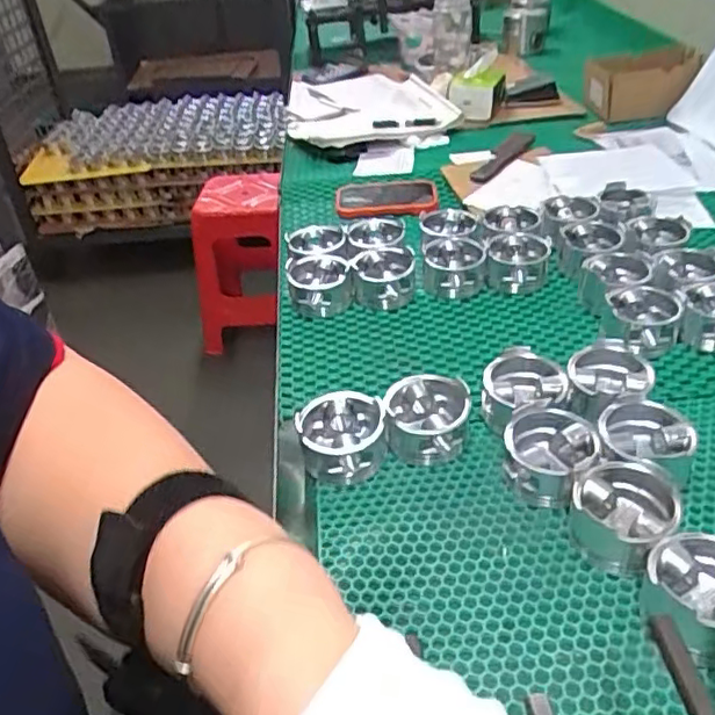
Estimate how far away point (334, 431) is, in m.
0.602
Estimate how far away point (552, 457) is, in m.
0.569
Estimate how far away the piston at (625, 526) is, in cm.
53.9
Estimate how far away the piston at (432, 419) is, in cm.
63.7
